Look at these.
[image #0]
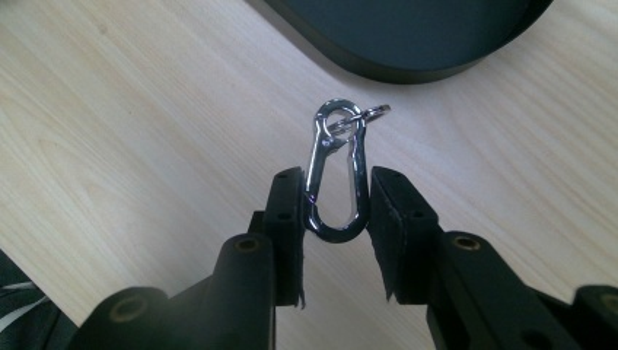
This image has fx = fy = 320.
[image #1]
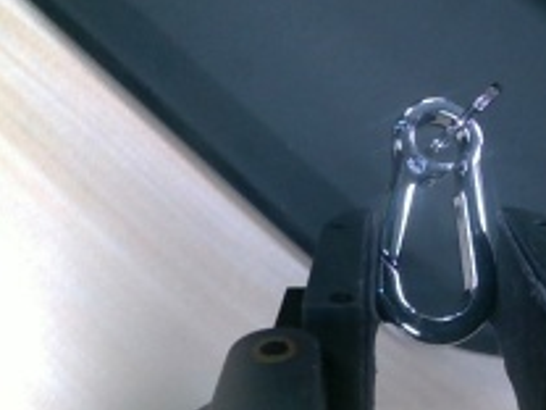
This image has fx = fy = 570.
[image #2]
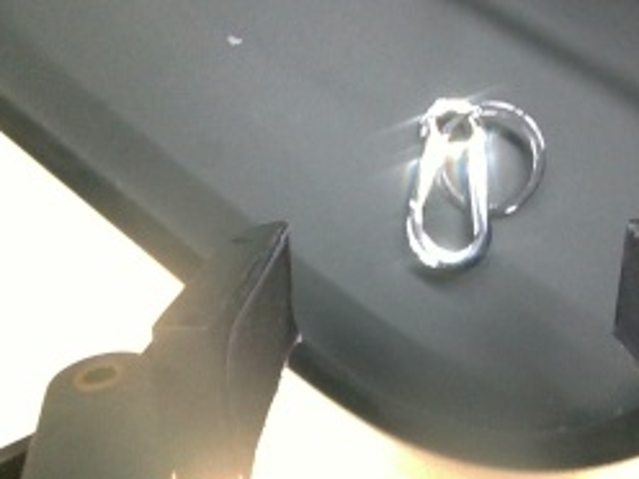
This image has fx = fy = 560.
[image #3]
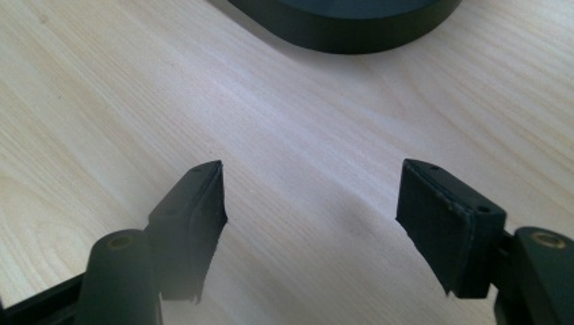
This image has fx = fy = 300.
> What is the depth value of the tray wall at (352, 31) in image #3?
Around 14 centimeters
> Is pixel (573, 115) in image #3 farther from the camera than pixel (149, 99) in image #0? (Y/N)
N
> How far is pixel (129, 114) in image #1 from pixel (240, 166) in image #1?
Around 4 centimeters
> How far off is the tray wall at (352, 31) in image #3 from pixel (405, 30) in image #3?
Around 3 centimeters
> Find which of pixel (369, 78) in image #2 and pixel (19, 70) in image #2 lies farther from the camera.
Pixel (19, 70) in image #2
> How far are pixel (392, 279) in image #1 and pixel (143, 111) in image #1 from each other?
Around 13 centimeters
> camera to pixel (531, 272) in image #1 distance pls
Around 8 centimeters
